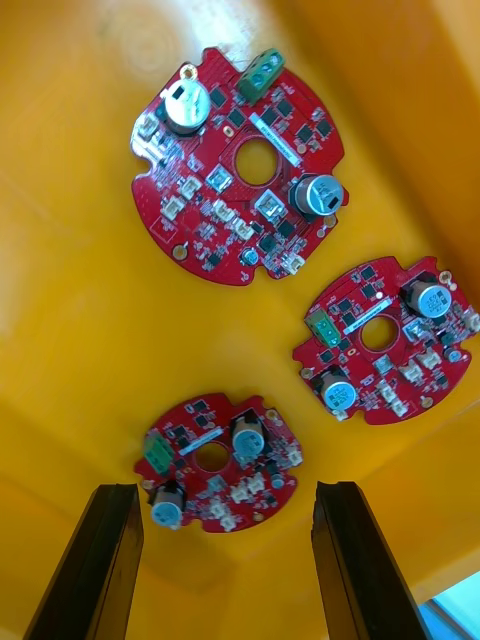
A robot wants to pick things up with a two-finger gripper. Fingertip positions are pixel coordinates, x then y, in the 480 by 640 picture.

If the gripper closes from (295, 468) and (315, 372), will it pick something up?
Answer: No

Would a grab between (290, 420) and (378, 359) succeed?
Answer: Yes

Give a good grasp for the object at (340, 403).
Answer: [[307, 415], [360, 360]]

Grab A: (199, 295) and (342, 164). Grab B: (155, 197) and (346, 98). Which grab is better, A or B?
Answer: A

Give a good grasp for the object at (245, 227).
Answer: [[148, 249], [334, 160]]

